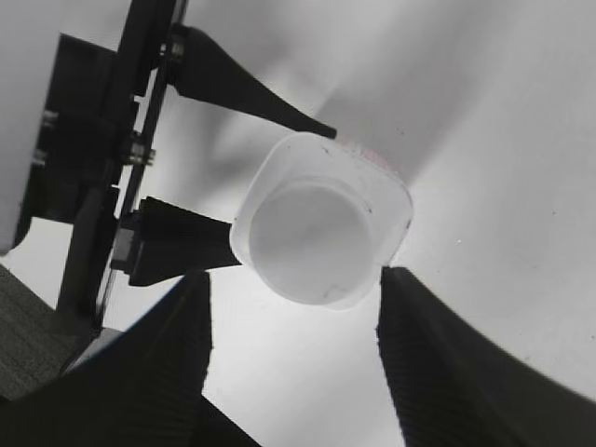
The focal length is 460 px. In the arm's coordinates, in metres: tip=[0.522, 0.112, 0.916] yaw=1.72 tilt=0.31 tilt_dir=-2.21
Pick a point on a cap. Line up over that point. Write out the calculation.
Cap: at (312, 237)
Spot straight below the gripper: (308, 277)
Gap right in the picture ≈ 0.001 m
Gap up in the picture ≈ 0.013 m
Picture right, in the arm's axes = (cos(yaw), sin(yaw)) = (cos(1.72), sin(1.72)) = (-0.149, 0.989)
Picture up, in the arm's axes = (-sin(yaw), cos(yaw)) = (-0.989, -0.149)
Move = gap right * picture right + gap up * picture up = 0.001 * (-0.149, 0.989) + 0.013 * (-0.989, -0.149) = (-0.013, -0.001) m
New position = tip + move = (0.522, 0.112) + (-0.013, -0.001) = (0.509, 0.111) m
Length of the move = sqrt((-0.013)^2 + (-0.001)^2) = 0.013 m
Lined up before the move (within 0.02 m)? 0.013 < 0.02, so yes
